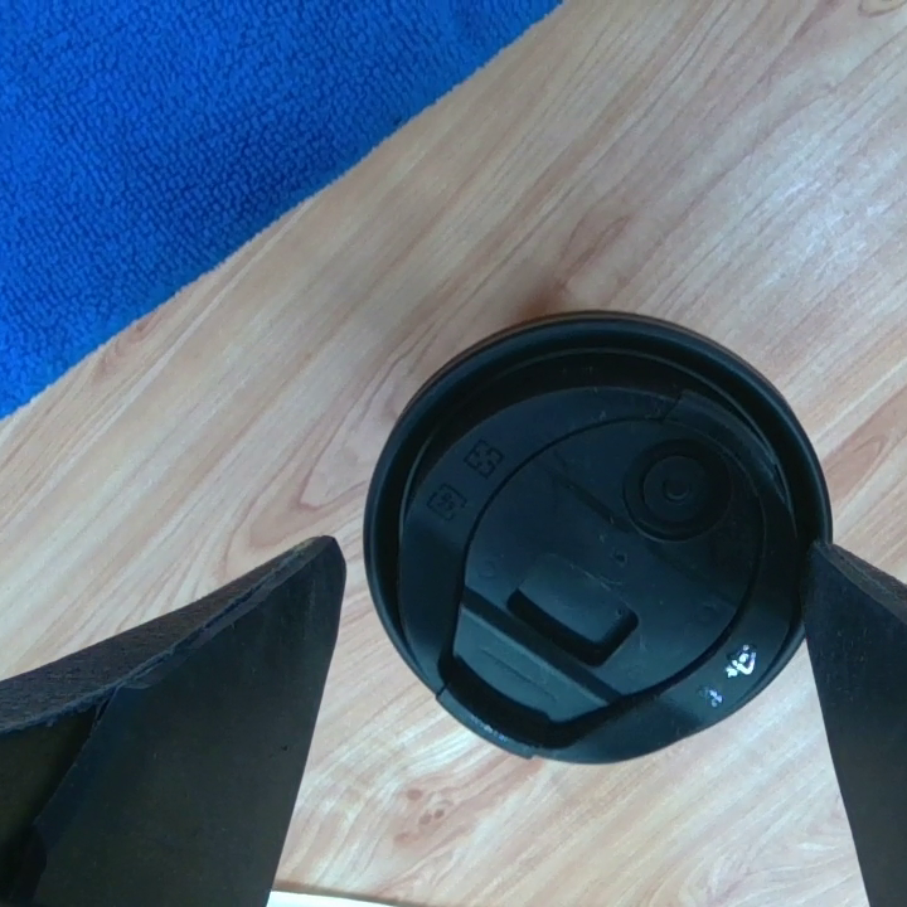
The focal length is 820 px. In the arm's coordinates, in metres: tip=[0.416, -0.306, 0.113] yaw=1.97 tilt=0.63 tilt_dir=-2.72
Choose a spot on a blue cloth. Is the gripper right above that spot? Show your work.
Blue cloth: pixel (29, 155)
Where the gripper would land: (572, 565)
Error right in the image ~ -0.076 m
Error up in the image ~ 0.068 m
Image right, in the arm's axes = (cos(yaw), sin(yaw)) = (cos(1.97), sin(1.97)) = (-0.389, 0.921)
Image up, in the arm's axes = (-sin(yaw), cos(yaw)) = (-0.921, -0.389)
Move = error right * image right + error up * image up = -0.076 * (-0.389, 0.921) + 0.068 * (-0.921, -0.389) = (-0.033, -0.096) m
Target = tip + move = (0.416, -0.306) + (-0.033, -0.096) = (0.383, -0.402) m
Distance to move = sqrt((-0.033)**2 + (-0.096)**2) = 0.102 m
Lined up (within 0.02 m)? 0.102 >= 0.02, so no
